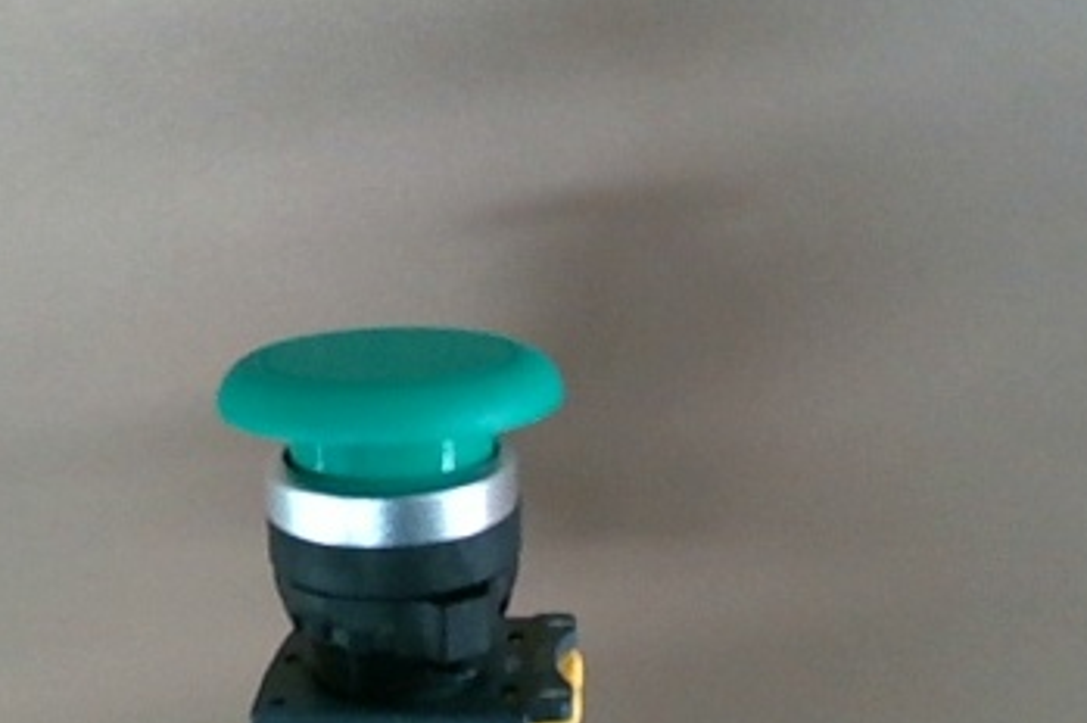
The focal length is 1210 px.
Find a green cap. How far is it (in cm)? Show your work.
Position in the image: (372, 406)
Edges: (222, 411), (549, 411)
Span in pixels = 549 - 222 = 327 px
Real span ≈ 3.6 cm
Distance = focal length · real span / span in pixels = 1210 · 3.6 / 327 = 13.3 cm
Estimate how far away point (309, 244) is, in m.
0.262
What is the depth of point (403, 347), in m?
0.146
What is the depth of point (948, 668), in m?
0.283
